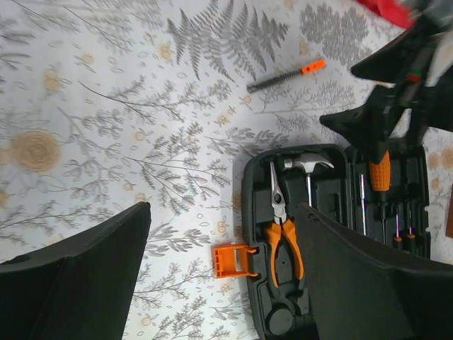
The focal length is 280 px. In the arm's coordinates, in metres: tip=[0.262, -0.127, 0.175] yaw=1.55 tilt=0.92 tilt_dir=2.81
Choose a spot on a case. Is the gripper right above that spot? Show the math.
Case: pixel (284, 315)
Where the gripper would land: (168, 188)
Gap right in the picture: about 0.137 m
Gap up in the picture: about -0.160 m
Picture right, in the arm's axes = (cos(yaw), sin(yaw)) = (cos(1.55), sin(1.55)) = (0.021, 1.000)
Picture up, in the arm's axes = (-sin(yaw), cos(yaw)) = (-1.000, 0.021)
Move = gap right * picture right + gap up * picture up = 0.137 * (0.021, 1.000) + (-0.160) * (-1.000, 0.021) = (0.163, 0.134) m
Goal = tip + move = (0.262, -0.127) + (0.163, 0.134) = (0.425, 0.007) m
Distance to move = sqrt(0.163^2 + 0.134^2) = 0.211 m
Lined up (within 0.02 m)? 0.211 >= 0.02, so no
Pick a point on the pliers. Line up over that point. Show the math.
Pliers: pixel (282, 222)
Where the gripper would land: (168, 188)
Gap right in the picture: about 0.131 m
Gap up in the picture: about -0.043 m
Picture right, in the arm's axes = (cos(yaw), sin(yaw)) = (cos(1.55), sin(1.55)) = (0.021, 1.000)
Picture up, in the arm's axes = (-sin(yaw), cos(yaw)) = (-1.000, 0.021)
Move = gap right * picture right + gap up * picture up = 0.131 * (0.021, 1.000) + (-0.043) * (-1.000, 0.021) = (0.046, 0.130) m
Goal = tip + move = (0.262, -0.127) + (0.046, 0.130) = (0.308, 0.003) m
Distance to move = sqrt(0.046^2 + 0.130^2) = 0.138 m
Lined up already (within 0.02 m)? 0.138 >= 0.02, so no
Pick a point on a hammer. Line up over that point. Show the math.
Hammer: pixel (307, 161)
Where the gripper would land: (168, 188)
Gap right in the picture: about 0.164 m
Gap up in the picture: about 0.031 m
Picture right, in the arm's axes = (cos(yaw), sin(yaw)) = (cos(1.55), sin(1.55)) = (0.021, 1.000)
Picture up, in the arm's axes = (-sin(yaw), cos(yaw)) = (-1.000, 0.021)
Move = gap right * picture right + gap up * picture up = 0.164 * (0.021, 1.000) + 0.031 * (-1.000, 0.021) = (-0.028, 0.165) m
Goal = tip + move = (0.262, -0.127) + (-0.028, 0.165) = (0.234, 0.038) m
Distance to move = sqrt((-0.028)^2 + 0.165^2) = 0.167 m
Lined up already (within 0.02 m)? 0.167 >= 0.02, so no
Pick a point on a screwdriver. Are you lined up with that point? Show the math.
Screwdriver: pixel (379, 171)
Where the gripper would land: (168, 188)
Gap right in the picture: about 0.284 m
Gap up in the picture: about 0.018 m
Picture right, in the arm's axes = (cos(yaw), sin(yaw)) = (cos(1.55), sin(1.55)) = (0.021, 1.000)
Picture up, in the arm's axes = (-sin(yaw), cos(yaw)) = (-1.000, 0.021)
Move = gap right * picture right + gap up * picture up = 0.284 * (0.021, 1.000) + 0.018 * (-1.000, 0.021) = (-0.012, 0.284) m
Goal = tip + move = (0.262, -0.127) + (-0.012, 0.284) = (0.250, 0.157) m
Distance to move = sqrt((-0.012)^2 + 0.284^2) = 0.284 m
Lined up (within 0.02 m)? 0.284 >= 0.02, so no
